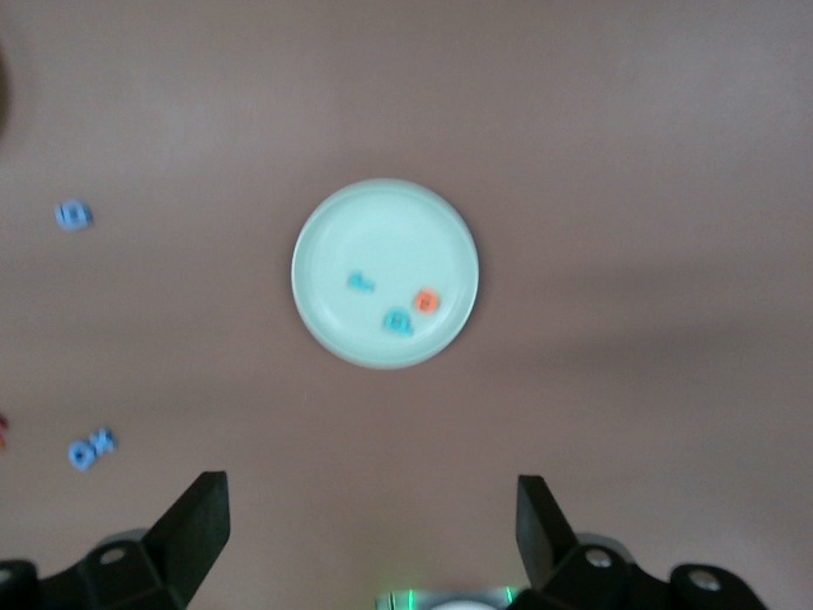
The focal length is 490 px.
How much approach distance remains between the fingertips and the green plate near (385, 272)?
Approximately 15.3 in
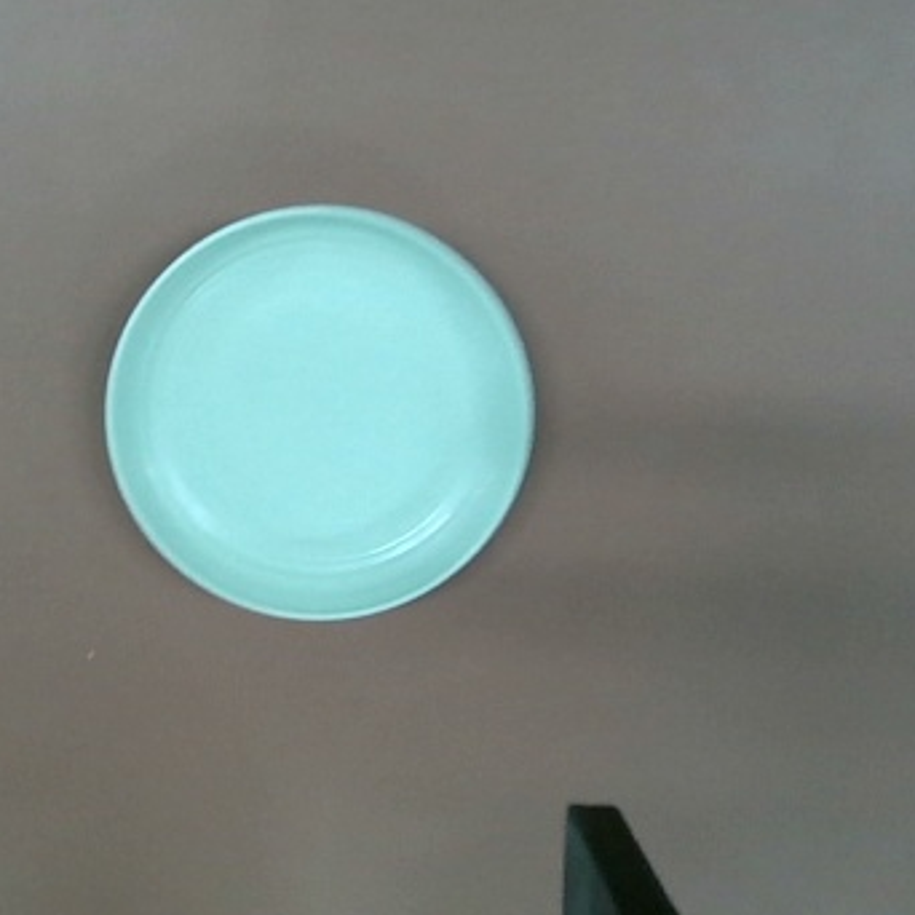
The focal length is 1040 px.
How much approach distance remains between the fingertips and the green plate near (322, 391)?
Approximately 13.6 in
